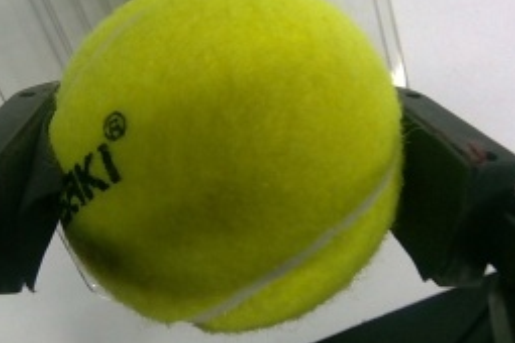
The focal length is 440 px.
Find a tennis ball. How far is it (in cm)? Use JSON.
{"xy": [223, 130], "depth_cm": 6.4}
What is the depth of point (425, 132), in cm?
8.4
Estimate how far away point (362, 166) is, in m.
0.067
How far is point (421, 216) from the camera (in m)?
0.086
